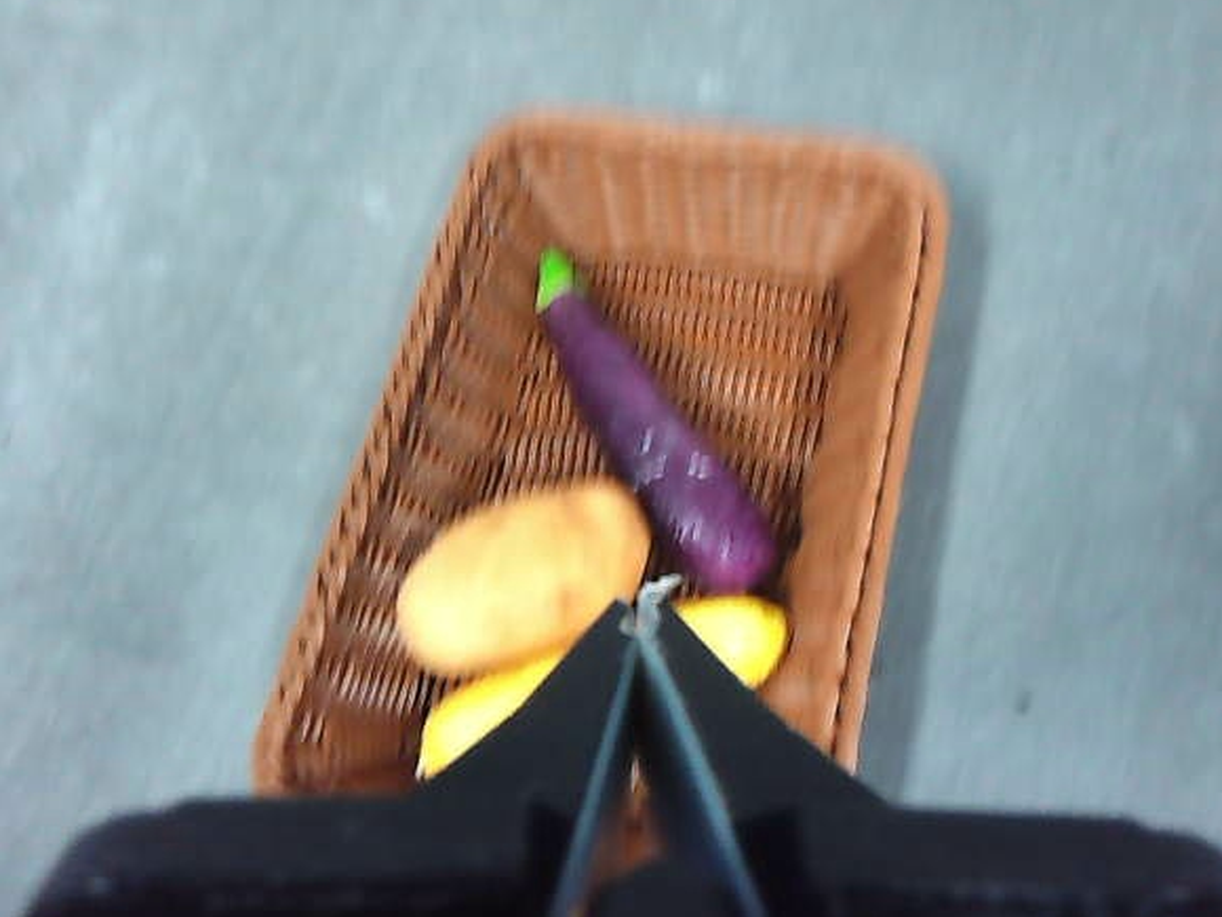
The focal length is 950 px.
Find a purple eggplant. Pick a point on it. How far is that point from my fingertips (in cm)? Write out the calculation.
Where the fingertips would meet: pixel (650, 618), depth ≈ 13.4 cm
Purple eggplant: pixel (702, 511), depth ≈ 33.7 cm
Forward = object depth − fingertip depth = 33.7 − 13.4 = 20.3 cm
Right of the fingertips ≈ 1.9 cm
Down from the fingertips ≈ 0.1 cm
Distance = √(forward² + right² + down²) = √(20.3² + 1.9² + 0.1²) = 20.4 cm
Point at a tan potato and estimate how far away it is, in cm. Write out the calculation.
Pixel: (523, 570)
Edge pixels: (400, 615), (649, 537)
Apparent size = √((649 − 400)² + (615 − 537)²) = 261 px
Real size ≈ 8.9 cm
Distance from the camera = focal length × real size ÷ apparent size = 950 × 8.9 ÷ 261 = 32.4 cm
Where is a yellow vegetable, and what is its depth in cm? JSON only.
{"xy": [744, 629], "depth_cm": 32.8}
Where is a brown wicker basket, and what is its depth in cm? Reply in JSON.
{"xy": [767, 264], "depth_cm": 41.4}
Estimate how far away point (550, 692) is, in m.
0.098
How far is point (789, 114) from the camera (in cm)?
45.7
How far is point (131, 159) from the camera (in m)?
0.500
